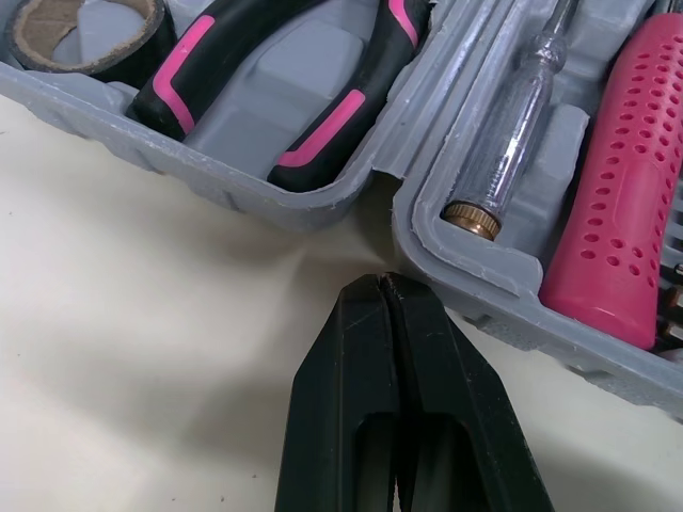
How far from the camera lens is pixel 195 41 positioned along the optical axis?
107 millimetres

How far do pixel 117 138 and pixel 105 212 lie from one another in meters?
0.02

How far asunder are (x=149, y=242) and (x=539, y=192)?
9.7cm

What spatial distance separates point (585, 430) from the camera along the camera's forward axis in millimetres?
90

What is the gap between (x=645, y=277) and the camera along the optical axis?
3.46 inches

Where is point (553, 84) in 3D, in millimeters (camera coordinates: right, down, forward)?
(57, -47, 116)

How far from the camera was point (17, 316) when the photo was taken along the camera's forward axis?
97 mm

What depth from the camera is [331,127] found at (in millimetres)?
100

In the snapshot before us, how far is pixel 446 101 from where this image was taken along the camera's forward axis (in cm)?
10.3

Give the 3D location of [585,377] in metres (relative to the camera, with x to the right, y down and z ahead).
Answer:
(0.053, 0.027, 0.093)

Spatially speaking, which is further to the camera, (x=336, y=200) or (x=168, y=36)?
(x=168, y=36)

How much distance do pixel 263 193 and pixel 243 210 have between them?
15mm

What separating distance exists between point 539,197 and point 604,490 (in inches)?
2.58

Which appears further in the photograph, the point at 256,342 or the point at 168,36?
the point at 168,36

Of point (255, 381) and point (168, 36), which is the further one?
point (168, 36)

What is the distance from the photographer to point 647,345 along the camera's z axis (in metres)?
0.08

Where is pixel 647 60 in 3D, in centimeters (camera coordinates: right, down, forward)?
(8.1, -5.2, 11.3)

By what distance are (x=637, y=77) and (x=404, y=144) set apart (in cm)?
6.9

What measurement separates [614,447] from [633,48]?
0.10 metres

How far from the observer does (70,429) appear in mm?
88

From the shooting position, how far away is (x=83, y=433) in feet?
0.29
